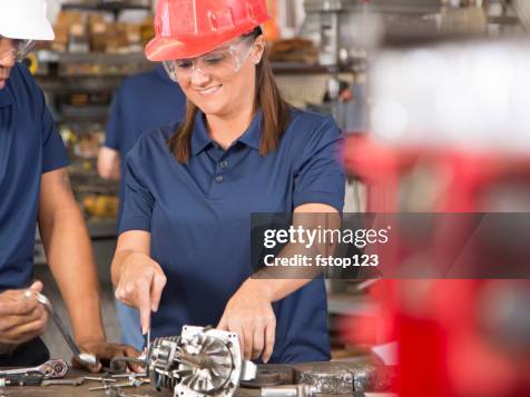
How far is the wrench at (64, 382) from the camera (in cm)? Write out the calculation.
Edges: (41, 384), (83, 381)
Real size across the line of sight ≈ 7.6 cm
Size in pixels = √((83 − 41)² + (384 − 381)²) = 42 px
Focal length ≈ 1530 px
Distance from the camera = focal length × real size / size in pixels = 1530 × 7.6 / 42 = 276.9 cm
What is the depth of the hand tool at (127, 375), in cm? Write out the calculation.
Edges: (107, 374), (146, 375)
Real size across the line of sight ≈ 6.9 cm
Size in pixels = √((146 − 107)² + (375 − 374)²) = 39 px
Distance from the camera = focal length × real size / size in pixels = 1530 × 6.9 / 39 = 270.7 cm
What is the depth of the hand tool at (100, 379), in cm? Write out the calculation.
Edges: (84, 378), (115, 381)
Real size across the line of sight ≈ 5.6 cm
Size in pixels = √((115 − 84)² + (381 − 378)²) = 31 px
Distance from the camera = focal length × real size / size in pixels = 1530 × 5.6 / 31 = 276.4 cm
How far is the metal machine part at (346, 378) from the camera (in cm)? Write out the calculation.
Edges: (293, 378), (388, 378)
Real size across the line of sight ≈ 16.5 cm
Size in pixels = 388 − 293 = 95 px
Distance from the camera = focal length × real size / size in pixels = 1530 × 16.5 / 95 = 265.7 cm
